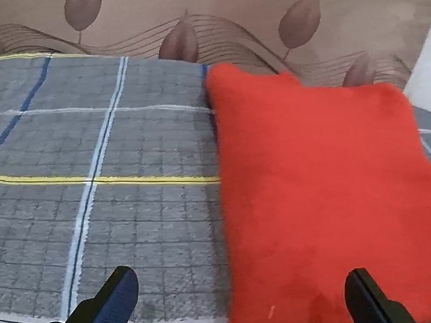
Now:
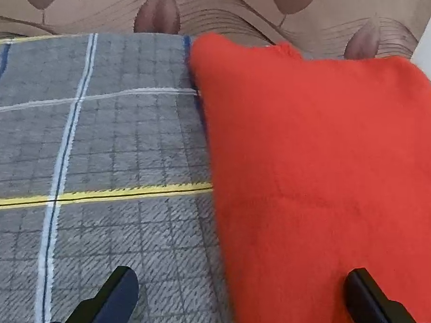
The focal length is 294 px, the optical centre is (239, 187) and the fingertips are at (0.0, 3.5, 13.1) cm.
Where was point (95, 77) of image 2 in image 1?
[125, 93]
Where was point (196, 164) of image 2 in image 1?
[208, 163]
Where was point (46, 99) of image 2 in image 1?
[83, 107]
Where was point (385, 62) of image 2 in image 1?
[372, 88]
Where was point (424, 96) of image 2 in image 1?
[403, 116]
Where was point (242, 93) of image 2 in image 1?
[246, 107]
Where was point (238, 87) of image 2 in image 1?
[244, 104]
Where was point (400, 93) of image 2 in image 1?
[382, 113]
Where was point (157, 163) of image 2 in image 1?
[176, 161]
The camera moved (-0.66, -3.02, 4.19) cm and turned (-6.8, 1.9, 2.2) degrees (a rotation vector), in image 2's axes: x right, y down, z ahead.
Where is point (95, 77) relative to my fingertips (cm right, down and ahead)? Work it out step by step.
Match in image 1: (125, 93)
Lens distortion: too large to triangulate
Depth ≈ 23.1 cm
Right of the camera ≈ -13.2 cm
Down from the camera ≈ -9.9 cm
From the fingertips = (right, down, depth) − fingertips = (-13.2, -9.9, 23.1) − (0.0, 3.5, 13.1) = (-13.2, -13.4, 10.0) cm
If I closed now, would that point be between the fingertips? no
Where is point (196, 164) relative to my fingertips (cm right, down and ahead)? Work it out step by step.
Match in image 1: (208, 163)
Lens distortion: small
With the camera's turn undone = (208, 163) rotated by (6.8, -1.9, -2.2) degrees = (196, 129)
Disparity in y = 129 − 164 = -35 px
Pixels from centre = 129 − 187 = -58 px
Depth = (focal length × move down − pixels from centre × move ahead) ÷ disparity = (294 × (-3.02) − (-58) × 4.19) ÷ (-35) = (-887.88 − (-243.02)) ÷ (-35) = -644.86 ÷ (-35) = 18.4 cm
Right of the camera = (x − centre x) × depth ÷ focal length = (196 − 239) × 18.4 ÷ 294 = -2.7 cm
Down from the camera = (y − centre y) × depth ÷ focal length = (164 − 187) × 18.4 ÷ 294 = -1.4 cm
From the fingertips = (right, down, depth) − fingertips = (-2.7, -1.4, 18.4) − (0.0, 3.5, 13.1) = (-2.7, -4.9, 5.3) cm
If I closed now, would that point be between the fingertips? no
